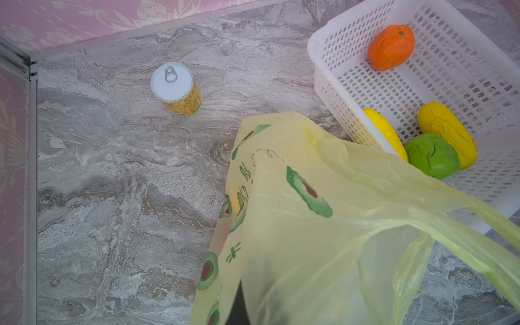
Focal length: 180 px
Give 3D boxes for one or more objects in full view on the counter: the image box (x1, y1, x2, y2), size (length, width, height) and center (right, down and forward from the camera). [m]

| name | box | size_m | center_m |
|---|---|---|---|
| yellow tin can | [150, 63, 203, 118] | [0.082, 0.070, 0.061] | [-0.153, -0.123, 0.349] |

